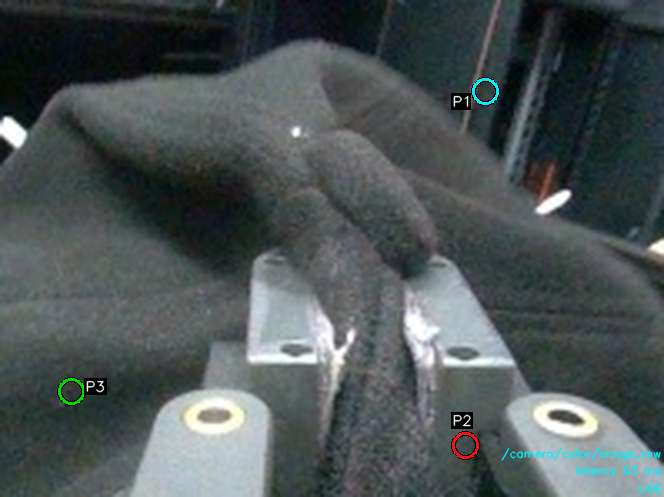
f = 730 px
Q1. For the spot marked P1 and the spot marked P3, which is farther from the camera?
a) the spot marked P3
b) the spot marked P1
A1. b

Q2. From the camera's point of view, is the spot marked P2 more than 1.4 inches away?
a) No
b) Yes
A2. b

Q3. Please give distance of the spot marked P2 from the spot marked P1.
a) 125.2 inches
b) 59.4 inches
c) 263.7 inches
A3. b

